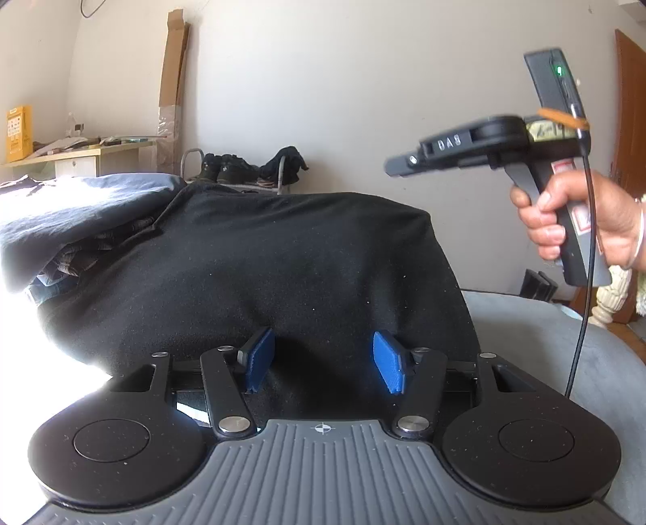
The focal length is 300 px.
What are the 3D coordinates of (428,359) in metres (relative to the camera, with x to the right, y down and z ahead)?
(0.034, 0.031, 0.095)

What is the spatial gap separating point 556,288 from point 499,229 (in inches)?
19.06

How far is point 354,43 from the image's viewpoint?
3.375 feet

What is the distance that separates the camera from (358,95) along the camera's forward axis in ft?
3.708

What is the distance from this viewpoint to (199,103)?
3.914 ft

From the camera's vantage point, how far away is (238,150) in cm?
127.5

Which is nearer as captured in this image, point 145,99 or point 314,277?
point 314,277

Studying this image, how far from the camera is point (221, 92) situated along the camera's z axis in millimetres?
1169

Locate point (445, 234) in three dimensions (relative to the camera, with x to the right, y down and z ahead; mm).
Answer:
(566, -153, 1360)

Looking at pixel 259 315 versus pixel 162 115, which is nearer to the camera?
pixel 259 315

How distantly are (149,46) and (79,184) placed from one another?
4.350 feet

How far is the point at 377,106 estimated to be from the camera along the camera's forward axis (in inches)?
44.81

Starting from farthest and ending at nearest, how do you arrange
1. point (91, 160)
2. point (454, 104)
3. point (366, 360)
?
1. point (454, 104)
2. point (91, 160)
3. point (366, 360)

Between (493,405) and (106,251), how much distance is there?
1.084ft

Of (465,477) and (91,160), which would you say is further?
(91,160)

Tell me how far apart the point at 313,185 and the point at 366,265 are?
45.78 inches

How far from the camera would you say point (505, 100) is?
1.025 meters

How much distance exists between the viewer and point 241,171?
1147mm

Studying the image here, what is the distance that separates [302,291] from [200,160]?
4.233ft

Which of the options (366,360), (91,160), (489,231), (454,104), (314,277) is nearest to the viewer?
(366,360)

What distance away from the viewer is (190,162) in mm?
1252

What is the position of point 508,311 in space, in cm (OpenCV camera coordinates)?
(32.8, 8.0, 47.3)

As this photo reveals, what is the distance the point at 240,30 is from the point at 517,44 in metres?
1.261
